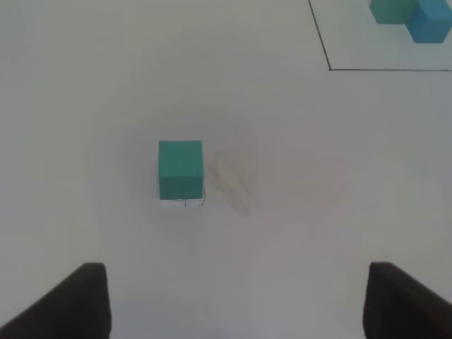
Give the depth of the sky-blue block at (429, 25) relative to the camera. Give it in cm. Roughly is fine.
58 cm
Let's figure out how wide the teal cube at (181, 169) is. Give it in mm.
39 mm
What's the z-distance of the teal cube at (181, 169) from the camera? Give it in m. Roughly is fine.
0.38 m
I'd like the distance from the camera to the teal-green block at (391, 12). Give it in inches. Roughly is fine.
24 in
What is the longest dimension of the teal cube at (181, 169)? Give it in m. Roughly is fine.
0.06 m
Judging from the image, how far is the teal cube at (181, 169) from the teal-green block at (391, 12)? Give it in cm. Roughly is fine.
42 cm
